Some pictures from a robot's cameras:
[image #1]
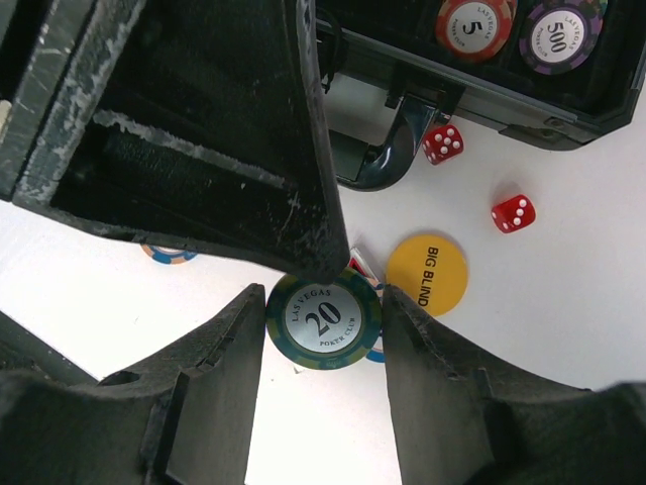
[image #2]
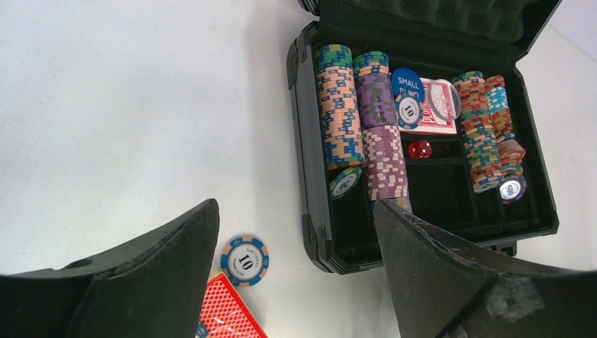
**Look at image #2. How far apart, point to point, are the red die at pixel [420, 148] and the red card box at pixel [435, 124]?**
Best guess: 3.9 cm.

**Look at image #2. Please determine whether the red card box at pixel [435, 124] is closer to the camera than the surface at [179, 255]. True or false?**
false

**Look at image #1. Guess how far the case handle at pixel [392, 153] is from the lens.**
23.2 cm, roughly.

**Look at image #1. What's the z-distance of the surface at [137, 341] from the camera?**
Maybe 24.9 cm.

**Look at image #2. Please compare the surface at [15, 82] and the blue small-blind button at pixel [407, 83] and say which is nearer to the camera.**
The surface at [15, 82] is the nearer one.

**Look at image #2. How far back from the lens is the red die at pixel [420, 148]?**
Estimated at 32.3 cm.

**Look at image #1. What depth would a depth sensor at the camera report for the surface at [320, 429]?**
Depth: 24.9 cm.

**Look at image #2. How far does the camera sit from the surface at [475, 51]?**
Somewhere near 34.8 cm.

